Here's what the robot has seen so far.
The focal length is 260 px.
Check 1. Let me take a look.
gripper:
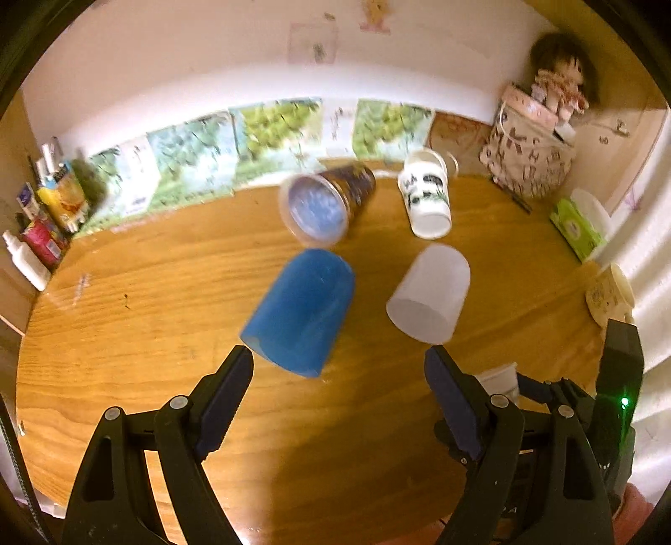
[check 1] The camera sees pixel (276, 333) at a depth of 0.176 metres.
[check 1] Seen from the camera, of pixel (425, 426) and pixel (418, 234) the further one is pixel (418, 234).
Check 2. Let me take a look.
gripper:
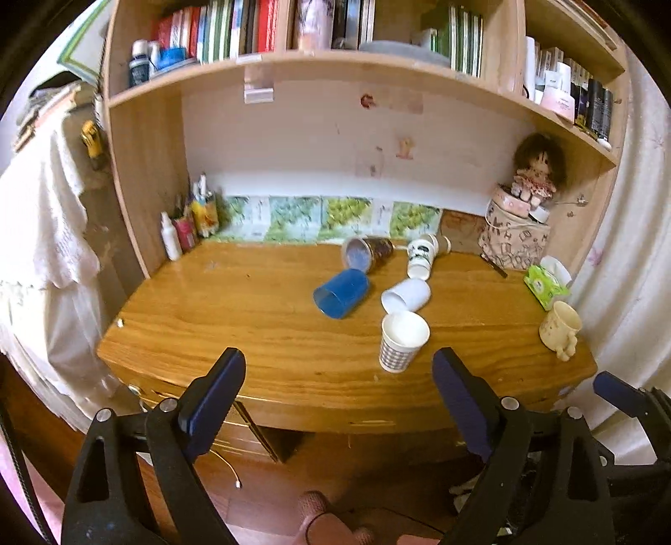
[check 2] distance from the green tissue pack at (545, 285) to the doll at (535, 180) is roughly 0.300 metres
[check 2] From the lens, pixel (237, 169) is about 0.662 metres away.
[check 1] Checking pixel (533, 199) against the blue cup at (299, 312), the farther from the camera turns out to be pixel (533, 199).
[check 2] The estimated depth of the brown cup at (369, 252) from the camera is 0.547 metres.
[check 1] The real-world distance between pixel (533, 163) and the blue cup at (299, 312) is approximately 0.515 metres.
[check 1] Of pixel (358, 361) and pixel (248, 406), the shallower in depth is pixel (248, 406).
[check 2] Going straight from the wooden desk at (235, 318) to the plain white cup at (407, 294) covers 0.329 metres.
